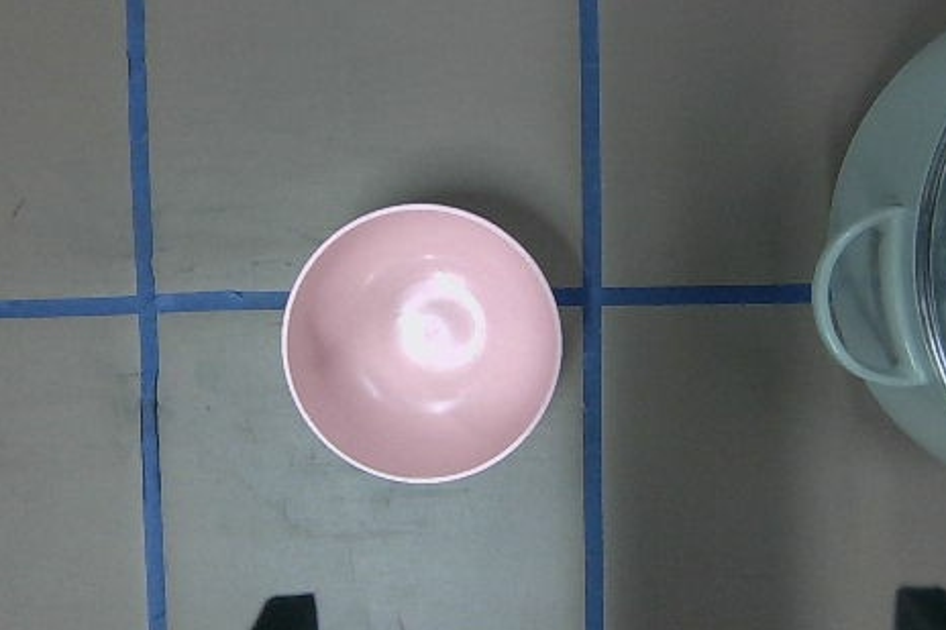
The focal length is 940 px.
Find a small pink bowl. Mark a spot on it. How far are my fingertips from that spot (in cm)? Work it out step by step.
Where the fingertips would meet: at (598, 613), depth ≈ 16.0 cm
Small pink bowl: at (423, 323), depth ≈ 50.0 cm
Forward = object depth - fingertip depth = 50.0 - 16.0 = 34.0 cm
Right of the fingertips ≈ -6.8 cm
Down from the fingertips ≈ -3.0 cm
Total distance = √(forward² + right² + down²) = √(34.0² + (-6.8)² + (-3.0)²) = 34.8 cm
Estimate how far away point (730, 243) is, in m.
0.50
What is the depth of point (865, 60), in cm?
49.2
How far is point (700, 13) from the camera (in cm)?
49.3
